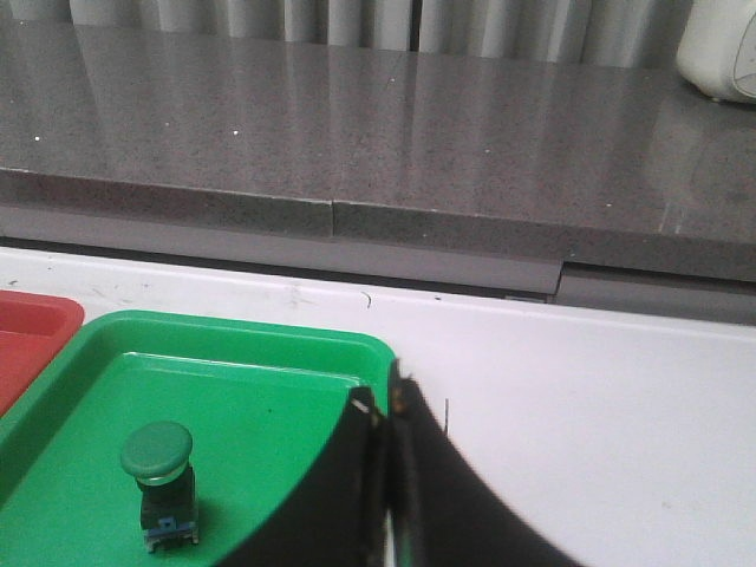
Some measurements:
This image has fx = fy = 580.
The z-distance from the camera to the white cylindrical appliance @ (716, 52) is 81.9 cm.
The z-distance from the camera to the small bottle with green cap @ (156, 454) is 31.9 cm.
